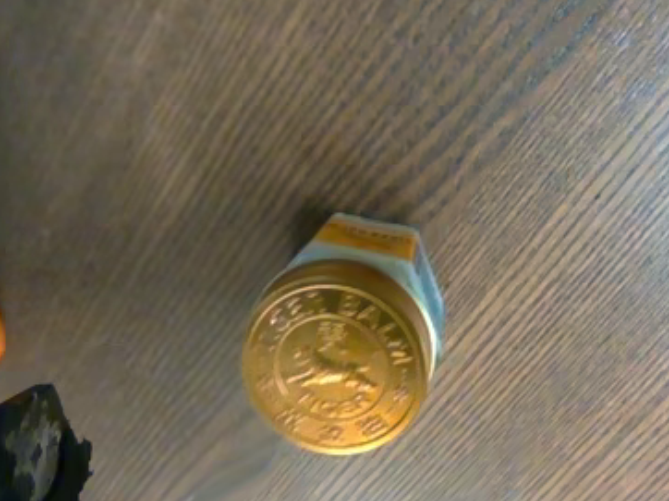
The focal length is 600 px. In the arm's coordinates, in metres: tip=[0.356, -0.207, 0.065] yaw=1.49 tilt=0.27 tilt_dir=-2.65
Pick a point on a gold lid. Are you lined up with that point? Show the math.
Gold lid: pixel (337, 357)
Going straight down, the gripper lands at: (372, 354)
Gap right in the picture: about -0.007 m
Gap up in the picture: about -0.001 m
Picture right, in the arm's axes = (cos(yaw), sin(yaw)) = (cos(1.49), sin(1.49)) = (0.081, 0.997)
Picture up, in the arm's axes = (-sin(yaw), cos(yaw)) = (-0.997, 0.081)
Move = gap right * picture right + gap up * picture up = -0.007 * (0.081, 0.997) + (-0.001) * (-0.997, 0.081) = (0.000, -0.007) m
New position = tip + move = (0.356, -0.207) + (0.000, -0.007) = (0.356, -0.214) m
Length of the move = sqrt(0.000^2 + (-0.007)^2) = 0.007 m
Lined up (within 0.02 m)? 0.007 < 0.02, so yes
